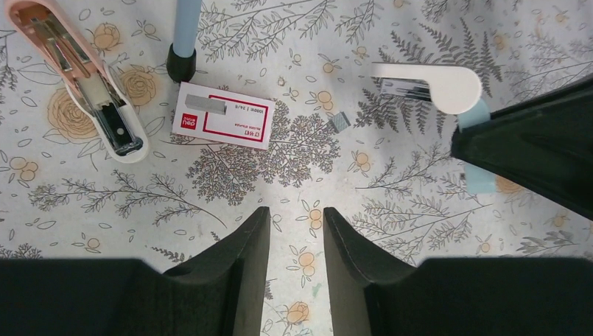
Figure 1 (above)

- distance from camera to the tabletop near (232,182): 0.244 metres
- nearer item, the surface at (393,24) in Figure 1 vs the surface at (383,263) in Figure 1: the surface at (383,263) in Figure 1
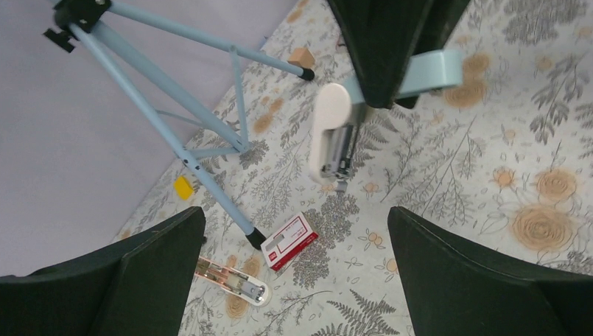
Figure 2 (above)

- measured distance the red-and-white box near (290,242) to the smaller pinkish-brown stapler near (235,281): 0.082 metres
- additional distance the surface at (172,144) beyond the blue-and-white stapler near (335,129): 0.171 metres
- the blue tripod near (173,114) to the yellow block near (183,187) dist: 0.150 metres
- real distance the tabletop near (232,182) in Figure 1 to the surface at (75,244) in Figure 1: 0.116 metres
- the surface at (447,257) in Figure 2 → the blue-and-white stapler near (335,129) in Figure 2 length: 0.105 metres
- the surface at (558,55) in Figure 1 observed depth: 0.308 metres
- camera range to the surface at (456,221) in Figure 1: 0.285 metres
